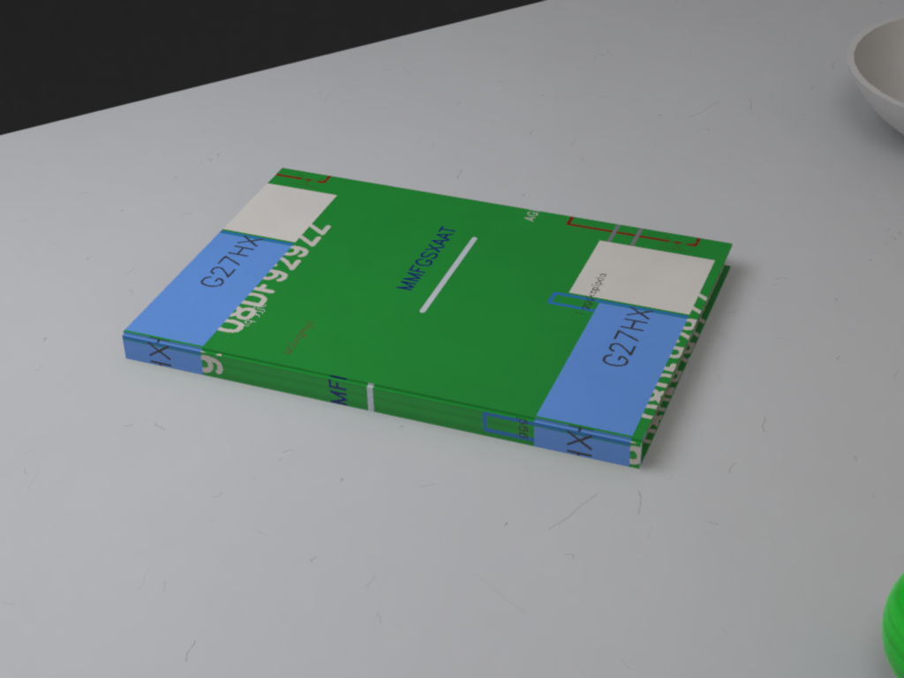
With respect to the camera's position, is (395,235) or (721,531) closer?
(721,531)

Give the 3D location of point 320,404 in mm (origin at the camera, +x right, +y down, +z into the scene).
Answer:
(-42, 21, 518)

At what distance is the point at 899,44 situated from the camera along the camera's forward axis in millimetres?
688

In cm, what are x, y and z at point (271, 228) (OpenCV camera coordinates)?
(-6.6, -4.0, 59.1)

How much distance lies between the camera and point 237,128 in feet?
2.24

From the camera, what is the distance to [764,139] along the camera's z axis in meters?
0.66

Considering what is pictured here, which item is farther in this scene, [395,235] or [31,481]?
[395,235]

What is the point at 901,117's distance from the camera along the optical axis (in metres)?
0.62

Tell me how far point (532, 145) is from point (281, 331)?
0.17 metres

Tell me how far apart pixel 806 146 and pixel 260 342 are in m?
0.26

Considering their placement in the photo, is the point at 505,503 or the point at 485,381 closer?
the point at 505,503

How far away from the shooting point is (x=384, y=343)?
52.8cm

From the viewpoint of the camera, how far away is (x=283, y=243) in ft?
1.91

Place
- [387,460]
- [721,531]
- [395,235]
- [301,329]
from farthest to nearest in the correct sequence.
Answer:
[395,235], [301,329], [387,460], [721,531]

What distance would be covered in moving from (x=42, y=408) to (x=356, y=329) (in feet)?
0.34

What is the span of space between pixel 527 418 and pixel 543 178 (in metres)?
0.17

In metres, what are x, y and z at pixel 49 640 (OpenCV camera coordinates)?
(-0.107, 0.081, 0.433)

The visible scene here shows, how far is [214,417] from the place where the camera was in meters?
0.51

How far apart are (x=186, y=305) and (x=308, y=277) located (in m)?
0.04

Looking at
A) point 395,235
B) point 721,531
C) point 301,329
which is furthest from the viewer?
point 395,235

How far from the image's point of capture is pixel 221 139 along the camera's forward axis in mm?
674

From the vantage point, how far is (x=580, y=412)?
1.622 feet

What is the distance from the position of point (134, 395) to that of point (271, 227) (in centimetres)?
9.7
